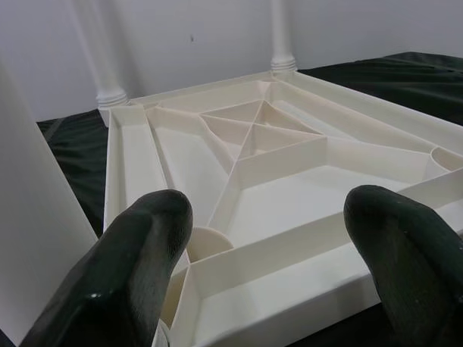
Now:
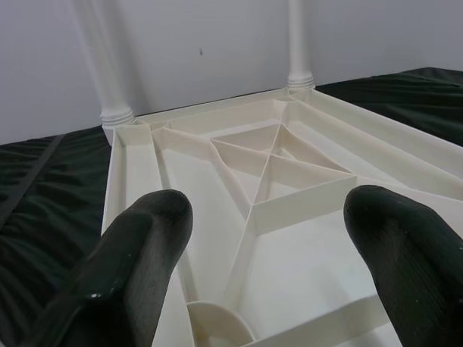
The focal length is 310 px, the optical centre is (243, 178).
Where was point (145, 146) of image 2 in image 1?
[140, 126]
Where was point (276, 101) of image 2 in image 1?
[260, 82]
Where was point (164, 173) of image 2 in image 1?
[156, 145]
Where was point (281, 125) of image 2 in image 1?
[264, 101]
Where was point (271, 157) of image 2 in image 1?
[254, 125]
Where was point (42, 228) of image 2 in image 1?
hidden
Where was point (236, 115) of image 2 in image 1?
[223, 95]
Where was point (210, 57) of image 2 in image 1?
[199, 42]
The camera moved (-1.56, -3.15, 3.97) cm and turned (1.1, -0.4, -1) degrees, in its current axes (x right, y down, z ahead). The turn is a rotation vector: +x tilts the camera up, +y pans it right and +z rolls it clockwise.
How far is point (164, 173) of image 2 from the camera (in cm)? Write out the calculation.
Same point in image 1: (156, 145)
Lens distortion: small
Without the rotation = (156, 145) rotated by (-1.1, 0.4, 1) degrees = (159, 150)
Disparity in y = 150 - 173 = -23 px
Pixels from centre = 150 - 178 = -28 px
Depth = (focal length * move down - pixels from centre * move ahead) / disparity = (310 * (-3.15) - (-28) * 3.97) / (-23) = (-976.5 - (-111.16)) / (-23) = -865.34 / (-23) = 37.6 cm
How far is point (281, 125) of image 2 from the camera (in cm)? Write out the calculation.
Same point in image 1: (264, 101)
Lens distortion: small
Without the rotation = (264, 101) rotated by (-1.1, 0.4, 1) degrees = (267, 108)
Disparity in y = 108 - 125 = -17 px
Pixels from centre = 108 - 178 = -70 px
Depth = (focal length * move down - pixels from centre * move ahead) / disparity = (310 * (-3.15) - (-70) * 3.97) / (-17) = (-976.5 - (-277.9)) / (-17) = -698.6 / (-17) = 41.1 cm
